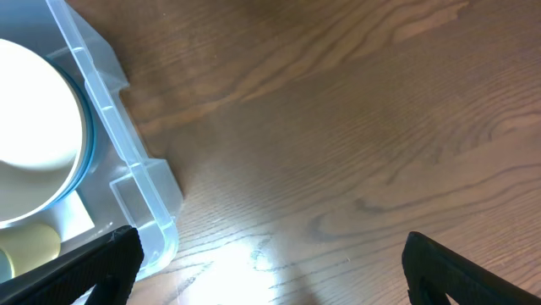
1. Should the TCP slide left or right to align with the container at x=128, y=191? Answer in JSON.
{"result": "left"}
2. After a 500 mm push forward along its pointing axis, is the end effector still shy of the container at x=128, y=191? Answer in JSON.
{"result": false}
